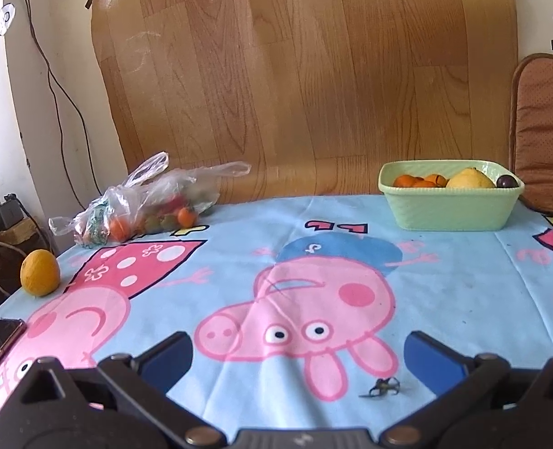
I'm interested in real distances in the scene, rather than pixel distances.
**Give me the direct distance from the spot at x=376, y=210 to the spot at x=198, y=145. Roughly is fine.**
0.36m.

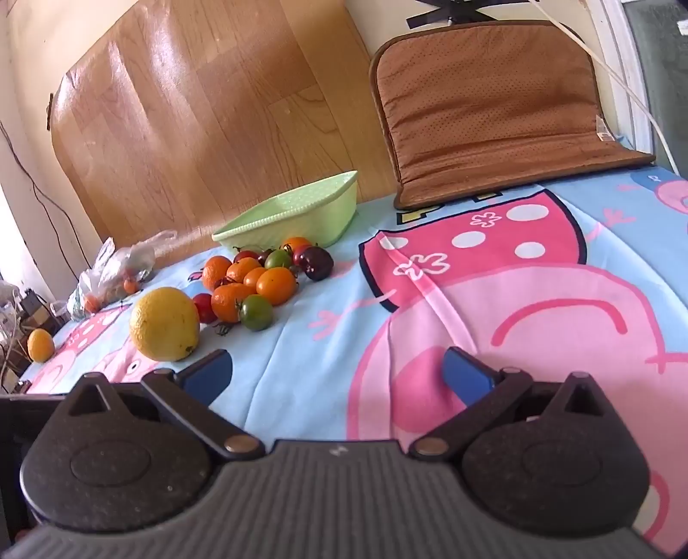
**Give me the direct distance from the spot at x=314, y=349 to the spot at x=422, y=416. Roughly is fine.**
0.09m.

